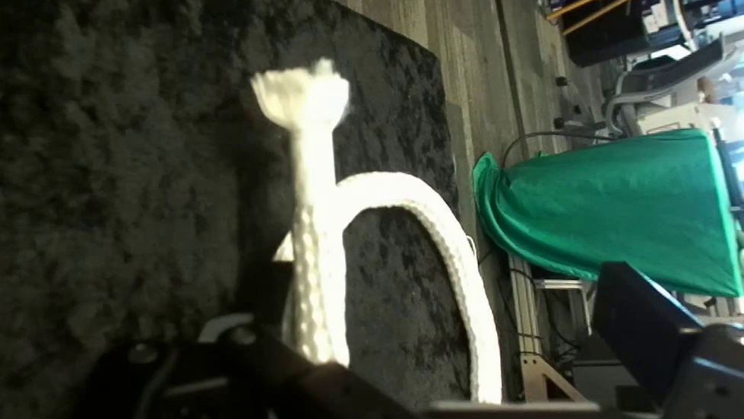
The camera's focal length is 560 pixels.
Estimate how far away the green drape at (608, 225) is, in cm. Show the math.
Physical span ≈ 75.2 cm
Edges: (492, 240), (729, 211)
Apparent span = sqrt((729 - 492)^2 + (240 - 211)^2) = 239 px
Distance from the camera = focal length * physical span / apparent span = 560 * 75.2 / 239 = 176.2 cm
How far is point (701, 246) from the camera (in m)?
1.543
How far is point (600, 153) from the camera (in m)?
1.756
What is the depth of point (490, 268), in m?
2.174
